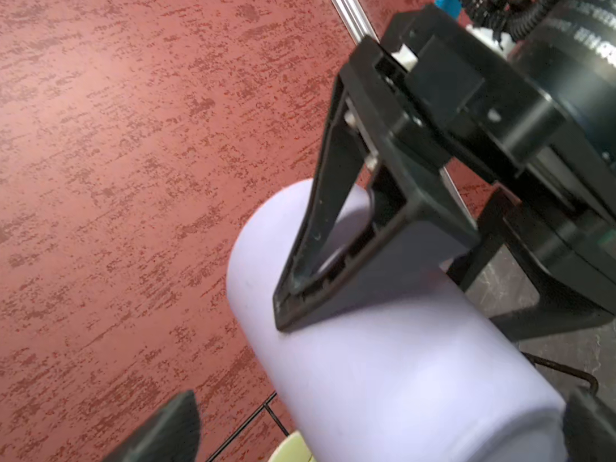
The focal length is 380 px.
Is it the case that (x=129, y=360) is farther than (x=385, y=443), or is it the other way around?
(x=129, y=360)

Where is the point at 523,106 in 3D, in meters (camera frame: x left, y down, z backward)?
(-0.041, -0.022, -0.065)

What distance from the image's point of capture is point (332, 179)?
121 mm

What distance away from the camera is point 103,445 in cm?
55.2

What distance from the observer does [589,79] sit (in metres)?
0.078

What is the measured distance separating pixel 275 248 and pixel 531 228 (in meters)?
0.093

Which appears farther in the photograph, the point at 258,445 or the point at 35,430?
the point at 258,445

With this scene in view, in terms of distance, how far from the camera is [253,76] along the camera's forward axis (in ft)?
2.164

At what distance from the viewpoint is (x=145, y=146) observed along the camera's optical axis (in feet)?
1.914

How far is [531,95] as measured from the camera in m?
0.065

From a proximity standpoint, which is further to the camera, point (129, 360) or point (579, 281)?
point (129, 360)

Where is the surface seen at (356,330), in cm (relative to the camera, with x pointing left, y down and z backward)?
(-1.5, 2.7, -11.3)

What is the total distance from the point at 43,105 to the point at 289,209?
50.9 cm

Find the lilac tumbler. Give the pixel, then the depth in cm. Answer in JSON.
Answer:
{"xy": [399, 385], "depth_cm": 10.0}

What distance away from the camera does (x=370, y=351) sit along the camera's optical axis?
0.355 feet

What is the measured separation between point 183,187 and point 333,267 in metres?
0.533

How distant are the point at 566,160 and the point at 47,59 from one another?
0.633 metres

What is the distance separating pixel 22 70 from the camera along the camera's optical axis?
1.739 feet
